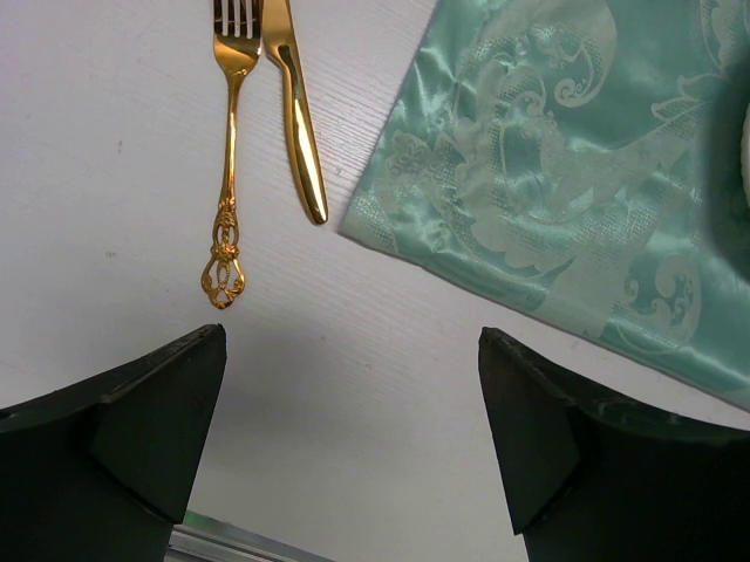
**Were the gold fork at pixel (229, 152) moved across to the gripper's other side, would it appear right of the gripper in the image?**
yes

**If this photo were printed mirror-reversed across a two-page spread, which page would the gold fork at pixel (229, 152) be on, left or right?**
right

